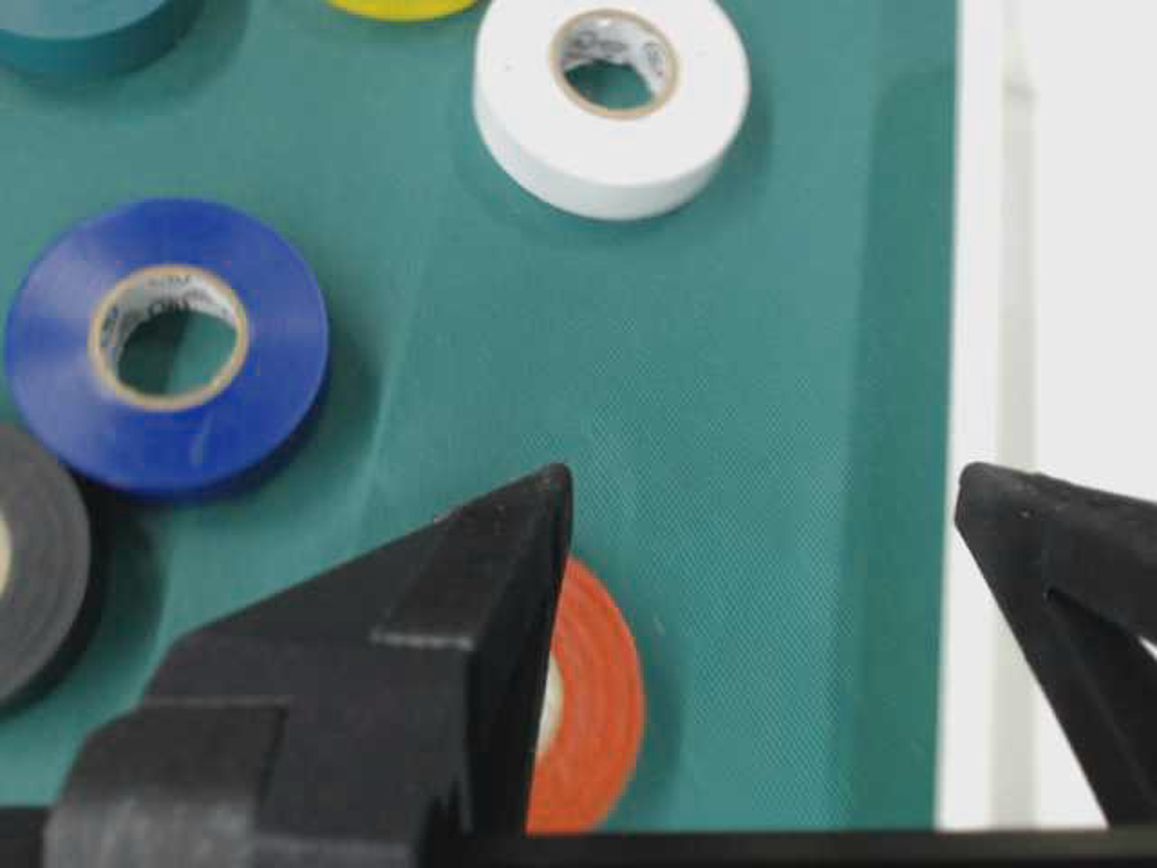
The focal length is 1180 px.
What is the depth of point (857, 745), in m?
0.290
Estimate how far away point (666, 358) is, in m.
0.319
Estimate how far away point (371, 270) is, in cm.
31.6
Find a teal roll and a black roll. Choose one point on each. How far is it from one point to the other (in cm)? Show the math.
Teal roll: pixel (82, 29), depth ≈ 30.7 cm
Black roll: pixel (33, 561), depth ≈ 26.1 cm
Offset across the image ≈ 13.5 cm
Depth offset = 30.7 - 26.1 = 4.6 cm
Total distance = √(offset across the image² + depth offset²) = √(13.5² + 4.6²) = 14.3 cm
